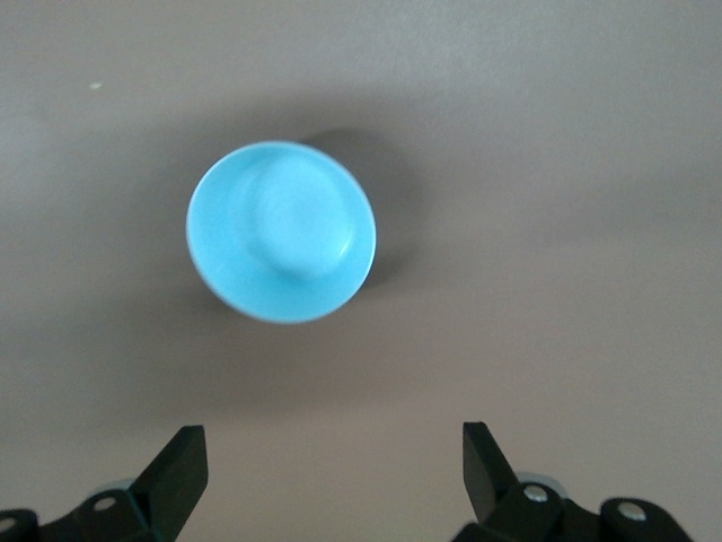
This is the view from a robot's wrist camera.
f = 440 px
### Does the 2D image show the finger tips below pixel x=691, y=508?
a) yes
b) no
b)

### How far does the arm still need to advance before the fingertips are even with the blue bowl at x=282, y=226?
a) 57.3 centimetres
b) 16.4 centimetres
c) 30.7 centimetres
b)

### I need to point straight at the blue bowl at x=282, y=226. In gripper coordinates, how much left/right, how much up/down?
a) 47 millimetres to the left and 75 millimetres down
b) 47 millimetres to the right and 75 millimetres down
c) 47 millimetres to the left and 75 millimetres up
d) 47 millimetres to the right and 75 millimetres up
c)

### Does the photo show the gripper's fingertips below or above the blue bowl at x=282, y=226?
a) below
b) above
a)

